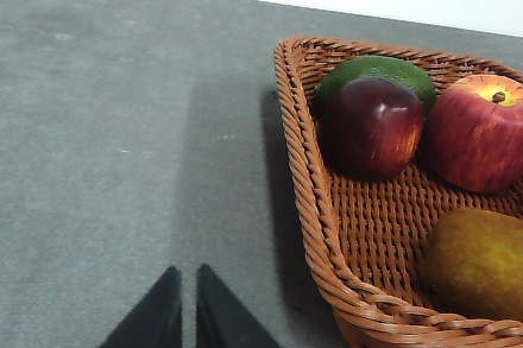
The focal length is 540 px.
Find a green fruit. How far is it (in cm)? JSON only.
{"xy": [491, 265], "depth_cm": 24.7}
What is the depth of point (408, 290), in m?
0.282
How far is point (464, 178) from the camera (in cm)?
35.1
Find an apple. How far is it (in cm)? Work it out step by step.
Pixel: (487, 125)
Edges: (451, 182), (518, 82)
Size in the image = √((518 − 451)² + (182 − 82)²) = 120 px
Physical size ≈ 7.8 cm
Depth = focal length × physical size / size in the image = 540 × 7.8 / 120 = 35.1 cm
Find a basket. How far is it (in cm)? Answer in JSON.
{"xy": [366, 229], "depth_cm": 32.4}
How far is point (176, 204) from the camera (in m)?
0.328
